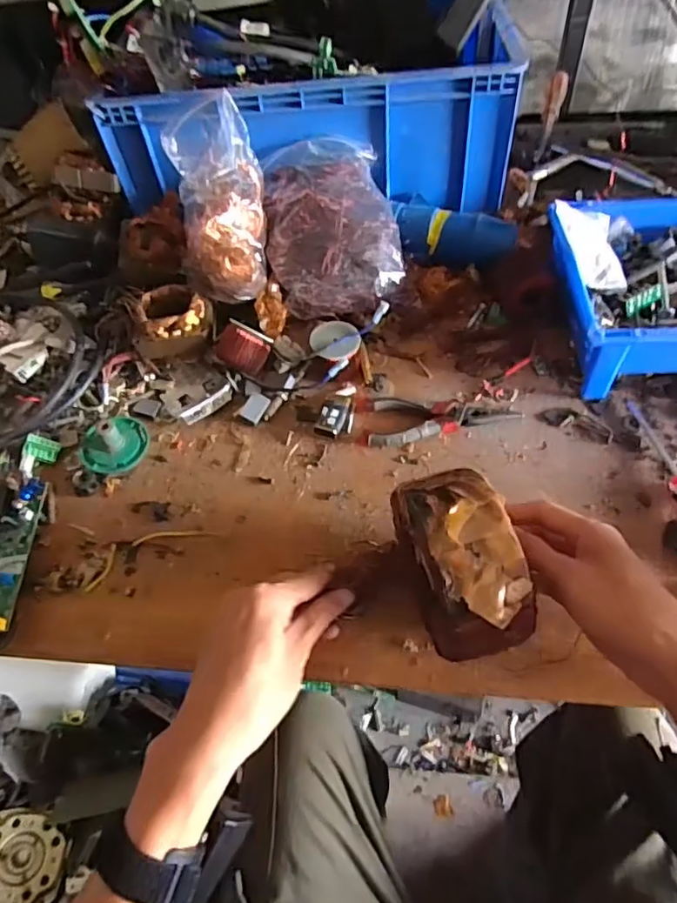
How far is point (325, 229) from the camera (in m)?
0.588
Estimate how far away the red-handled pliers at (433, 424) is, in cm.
56.4
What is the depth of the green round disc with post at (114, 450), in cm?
56.9
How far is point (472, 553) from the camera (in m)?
0.355
